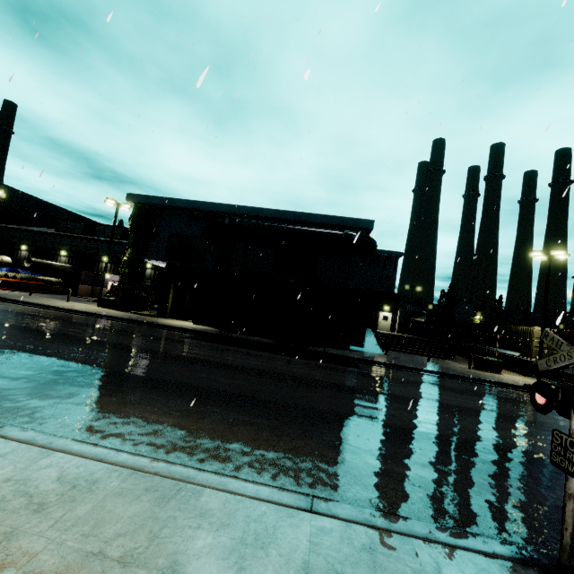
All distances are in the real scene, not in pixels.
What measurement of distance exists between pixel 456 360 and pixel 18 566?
34.1 meters

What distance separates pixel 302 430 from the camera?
6883 millimetres

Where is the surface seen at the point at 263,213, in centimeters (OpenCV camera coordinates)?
(-202, -621, 2438)

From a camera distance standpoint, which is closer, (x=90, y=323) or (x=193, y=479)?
(x=193, y=479)

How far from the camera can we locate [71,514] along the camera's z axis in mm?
3152

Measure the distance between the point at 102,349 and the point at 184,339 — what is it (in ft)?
18.9

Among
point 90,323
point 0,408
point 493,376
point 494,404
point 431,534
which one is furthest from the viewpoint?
point 493,376

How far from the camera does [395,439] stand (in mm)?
7254

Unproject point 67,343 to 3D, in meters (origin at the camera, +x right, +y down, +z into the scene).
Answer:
(-9.07, 2.36, 11.88)

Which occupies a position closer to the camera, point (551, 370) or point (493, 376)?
point (551, 370)

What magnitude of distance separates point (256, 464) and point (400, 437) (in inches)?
166

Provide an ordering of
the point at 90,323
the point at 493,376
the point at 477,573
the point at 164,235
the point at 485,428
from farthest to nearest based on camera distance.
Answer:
the point at 164,235 → the point at 493,376 → the point at 90,323 → the point at 485,428 → the point at 477,573

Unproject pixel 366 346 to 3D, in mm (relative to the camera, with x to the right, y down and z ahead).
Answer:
(7005, 5264, 25328)

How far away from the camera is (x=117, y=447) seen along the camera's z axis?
16.5 feet

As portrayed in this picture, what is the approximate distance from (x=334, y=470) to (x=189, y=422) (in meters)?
3.24

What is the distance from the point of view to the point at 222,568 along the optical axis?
9.18ft

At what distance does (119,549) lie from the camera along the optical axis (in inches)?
111

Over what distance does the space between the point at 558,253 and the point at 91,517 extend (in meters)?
29.6

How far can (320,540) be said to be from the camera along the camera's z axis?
332cm

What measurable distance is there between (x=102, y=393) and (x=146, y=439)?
2.76 meters

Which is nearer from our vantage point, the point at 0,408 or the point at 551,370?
the point at 0,408

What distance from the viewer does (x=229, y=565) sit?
2836 mm

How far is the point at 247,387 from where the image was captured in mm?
9625
